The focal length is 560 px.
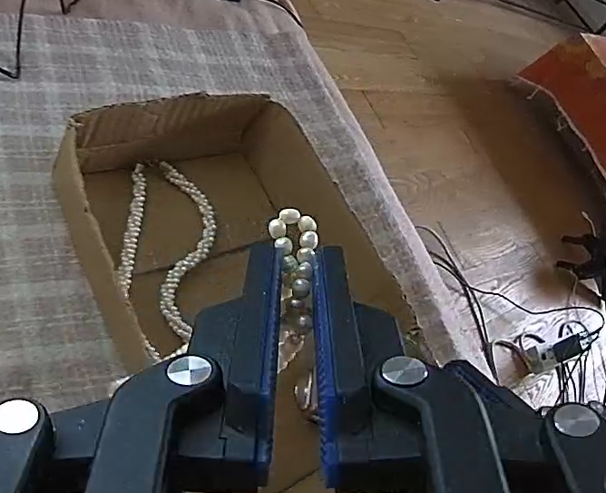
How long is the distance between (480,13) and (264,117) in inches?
69.19

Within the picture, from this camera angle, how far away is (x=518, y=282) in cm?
114.0

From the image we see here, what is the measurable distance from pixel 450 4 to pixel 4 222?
1768 mm

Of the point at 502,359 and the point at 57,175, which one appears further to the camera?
the point at 502,359

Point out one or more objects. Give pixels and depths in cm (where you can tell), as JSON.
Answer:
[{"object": "pearl necklace", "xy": [295, 236]}, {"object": "box", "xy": [77, 172], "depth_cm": 28.6}]

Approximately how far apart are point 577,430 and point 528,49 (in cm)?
217.6

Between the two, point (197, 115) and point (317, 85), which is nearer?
point (197, 115)

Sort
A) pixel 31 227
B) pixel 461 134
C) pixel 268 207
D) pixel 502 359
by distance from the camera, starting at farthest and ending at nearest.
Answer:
pixel 461 134 → pixel 502 359 → pixel 268 207 → pixel 31 227

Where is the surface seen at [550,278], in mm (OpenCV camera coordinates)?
(566, 94, 1211)

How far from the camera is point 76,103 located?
0.38m

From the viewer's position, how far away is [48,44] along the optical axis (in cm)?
39.1

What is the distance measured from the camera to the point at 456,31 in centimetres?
164.8

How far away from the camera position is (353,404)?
0.08 m

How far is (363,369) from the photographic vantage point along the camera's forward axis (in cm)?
9.1

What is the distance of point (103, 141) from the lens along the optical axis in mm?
341

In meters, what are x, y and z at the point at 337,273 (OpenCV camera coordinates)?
(0.007, 0.006, 0.116)

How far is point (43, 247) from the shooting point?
1.055 ft
